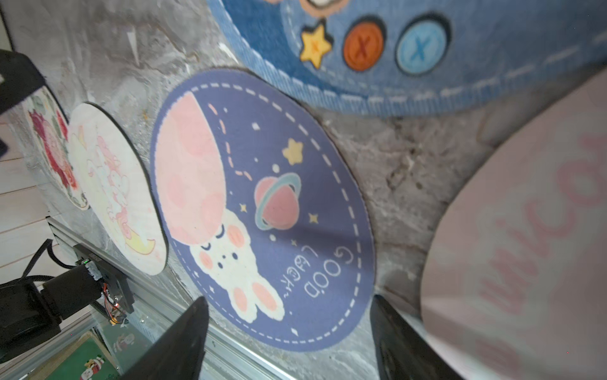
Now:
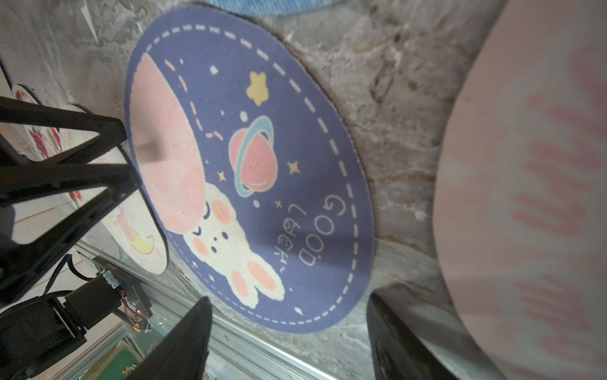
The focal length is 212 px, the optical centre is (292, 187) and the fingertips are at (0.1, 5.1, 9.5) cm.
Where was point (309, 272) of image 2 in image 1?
[310, 302]
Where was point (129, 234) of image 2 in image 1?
[127, 232]
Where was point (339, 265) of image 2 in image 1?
[339, 301]
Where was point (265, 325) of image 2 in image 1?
[258, 339]
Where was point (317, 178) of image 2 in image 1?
[333, 231]
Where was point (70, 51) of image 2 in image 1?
[103, 61]
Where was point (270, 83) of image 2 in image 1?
[305, 152]
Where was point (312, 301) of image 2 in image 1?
[309, 326]
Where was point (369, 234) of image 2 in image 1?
[369, 282]
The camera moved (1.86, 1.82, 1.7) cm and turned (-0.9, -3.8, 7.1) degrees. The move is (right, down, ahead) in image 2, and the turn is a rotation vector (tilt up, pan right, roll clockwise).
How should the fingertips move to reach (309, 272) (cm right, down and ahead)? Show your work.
Same point in image 1: (310, 302)
Lens distortion: small
With the camera's turn undone = (310, 302) rotated by (0.9, 3.8, -7.1) degrees = (338, 295)
Disparity in x = 338 - 309 = 29 px
Pixels from centre = 338 - 292 = 46 px
Depth = (focal length × move right - pixels from centre × move ahead) / disparity = (212 × 1.86 - 46 × 1.7) / 29 = (394.32 - 78.2) / 29 = 316.12 / 29 = 10.9 cm
Right of the camera ≈ 0.8 cm
Down from the camera ≈ 4.1 cm
From the fingertips = (right, down, depth) - fingertips = (0.8, 4.1, 10.9) - (0.1, 5.1, 9.5) = (0.7, -1.0, 1.4) cm
Would closing now pinch that exact spot? no
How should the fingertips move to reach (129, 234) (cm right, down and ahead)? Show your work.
Same point in image 1: (127, 232)
Lens distortion: small
With the camera's turn undone = (127, 232) rotated by (0.9, 3.8, -7.1) degrees = (155, 245)
Disparity in x = 155 - 129 = 26 px
Pixels from centre = 155 - 292 = -137 px
Depth = (focal length × move right - pixels from centre × move ahead) / disparity = (212 × 1.86 - (-137) × 1.7) / 26 = (394.32 - (-232.9)) / 26 = 627.22 / 26 = 24.1 cm
Right of the camera ≈ -18.5 cm
Down from the camera ≈ 4.9 cm
From the fingertips = (right, down, depth) - fingertips = (-18.5, 4.9, 24.1) - (0.1, 5.1, 9.5) = (-18.6, -0.2, 14.6) cm
Would closing now pinch that exact spot? no
